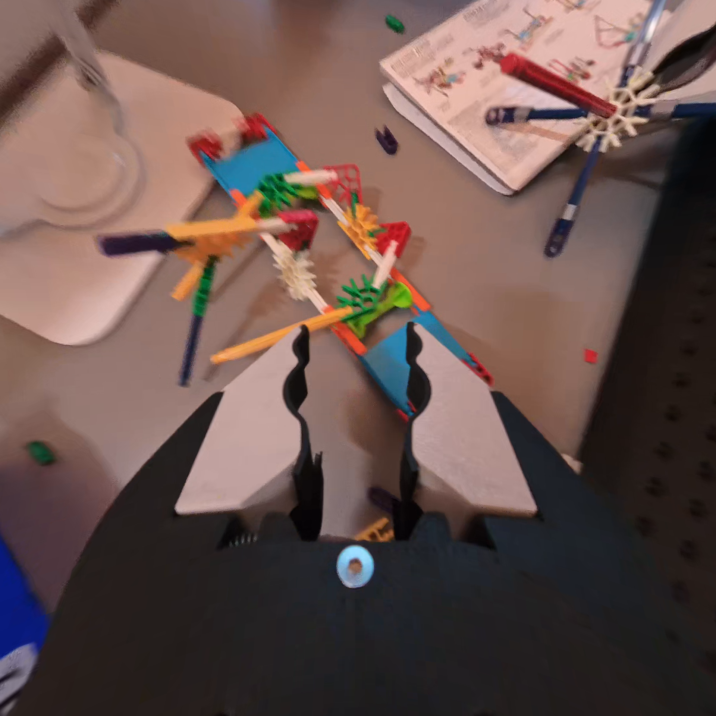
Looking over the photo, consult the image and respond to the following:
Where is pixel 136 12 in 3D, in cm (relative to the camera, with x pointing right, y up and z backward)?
(-20.2, 31.5, -27.4)

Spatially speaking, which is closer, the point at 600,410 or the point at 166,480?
the point at 166,480

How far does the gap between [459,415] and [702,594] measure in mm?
185

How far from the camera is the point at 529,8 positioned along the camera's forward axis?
0.25 m

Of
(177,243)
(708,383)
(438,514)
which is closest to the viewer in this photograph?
(438,514)

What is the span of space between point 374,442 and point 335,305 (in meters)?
0.10

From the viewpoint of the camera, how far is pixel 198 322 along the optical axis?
0.17m

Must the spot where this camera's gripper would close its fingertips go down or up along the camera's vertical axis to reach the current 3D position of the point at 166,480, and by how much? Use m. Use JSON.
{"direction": "down", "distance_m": 0.043}

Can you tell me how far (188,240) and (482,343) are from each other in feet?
0.59

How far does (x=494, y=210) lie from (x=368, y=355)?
0.15 meters

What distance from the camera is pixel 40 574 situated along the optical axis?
172mm

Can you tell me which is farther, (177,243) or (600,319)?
(600,319)

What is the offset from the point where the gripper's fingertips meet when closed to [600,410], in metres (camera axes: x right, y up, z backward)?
(0.148, -0.047, -0.032)

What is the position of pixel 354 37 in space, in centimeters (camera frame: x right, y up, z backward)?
(-0.3, 28.6, -26.8)

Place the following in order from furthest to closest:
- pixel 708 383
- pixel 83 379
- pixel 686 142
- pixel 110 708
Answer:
pixel 686 142
pixel 83 379
pixel 708 383
pixel 110 708

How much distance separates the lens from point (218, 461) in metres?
0.07

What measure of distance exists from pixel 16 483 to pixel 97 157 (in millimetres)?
231

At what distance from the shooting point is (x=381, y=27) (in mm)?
271

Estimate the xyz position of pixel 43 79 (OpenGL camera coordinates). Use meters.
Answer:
(-0.268, 0.238, -0.256)

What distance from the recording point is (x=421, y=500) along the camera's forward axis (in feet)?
0.23

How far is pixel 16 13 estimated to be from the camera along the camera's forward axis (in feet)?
0.90

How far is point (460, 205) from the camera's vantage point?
229 mm

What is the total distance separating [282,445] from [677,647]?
0.22 meters

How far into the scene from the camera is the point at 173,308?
21.0cm

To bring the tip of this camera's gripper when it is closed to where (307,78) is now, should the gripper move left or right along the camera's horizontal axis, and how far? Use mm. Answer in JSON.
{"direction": "left", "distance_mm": 43}

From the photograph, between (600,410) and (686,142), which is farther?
(686,142)

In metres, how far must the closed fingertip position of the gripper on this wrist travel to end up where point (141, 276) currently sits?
0.17
